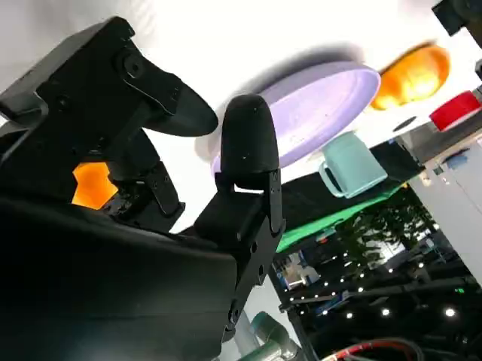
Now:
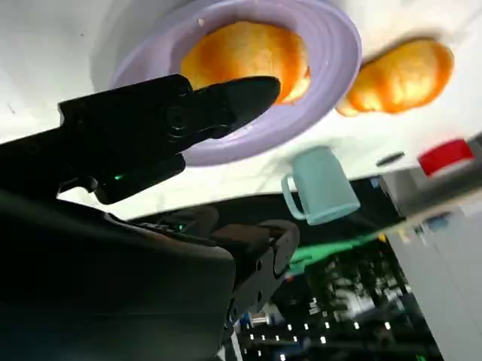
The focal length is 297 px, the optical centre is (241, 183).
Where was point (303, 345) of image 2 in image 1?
[342, 297]
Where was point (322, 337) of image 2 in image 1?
[359, 287]
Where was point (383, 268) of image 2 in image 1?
[409, 213]
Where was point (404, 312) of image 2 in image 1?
[435, 249]
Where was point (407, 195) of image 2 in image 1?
[421, 141]
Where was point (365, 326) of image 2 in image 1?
[398, 268]
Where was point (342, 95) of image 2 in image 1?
[366, 106]
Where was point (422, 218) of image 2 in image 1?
[440, 160]
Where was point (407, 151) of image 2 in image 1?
[419, 115]
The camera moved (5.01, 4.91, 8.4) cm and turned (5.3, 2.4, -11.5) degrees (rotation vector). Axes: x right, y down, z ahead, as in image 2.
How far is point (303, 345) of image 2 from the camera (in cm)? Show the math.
Match in image 1: (342, 297)
Lens distortion: small
Without the rotation = (342, 297) rotated by (-5.3, -2.4, 11.5) degrees = (304, 346)
Disparity in x = 304 - 303 = 1 px, too small to triangulate
Estimated depth: about 378.2 cm
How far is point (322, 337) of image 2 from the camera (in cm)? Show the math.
Match in image 1: (359, 287)
Lens distortion: small
Without the rotation = (359, 287) rotated by (-5.3, -2.4, 11.5) degrees = (323, 338)
Disparity in x = 323 - 322 = 1 px, too small to triangulate
Estimated depth: about 376.4 cm
